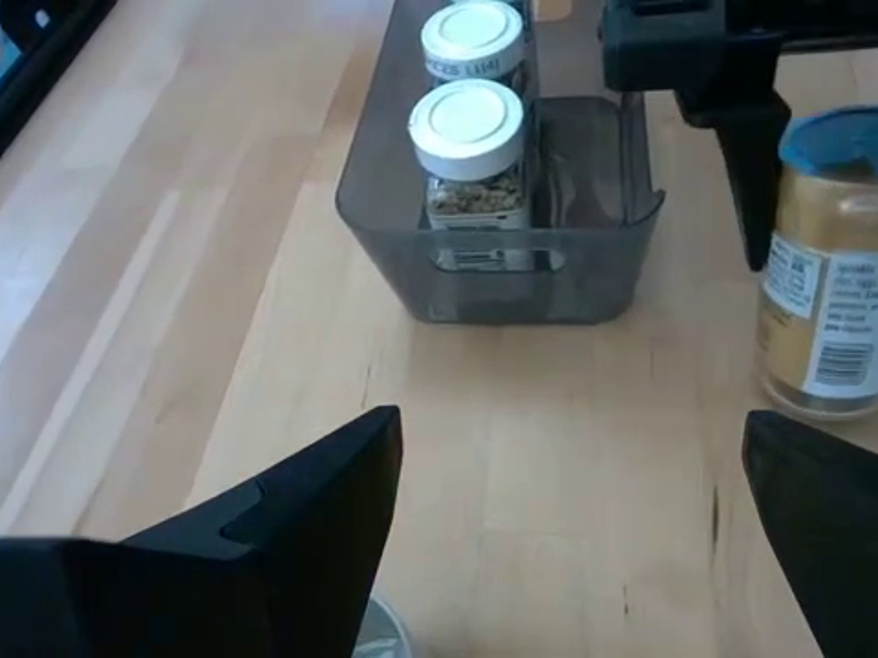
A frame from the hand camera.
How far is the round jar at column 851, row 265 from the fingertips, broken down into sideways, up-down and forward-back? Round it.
10 centimeters right, 1 centimeter up, 9 centimeters forward
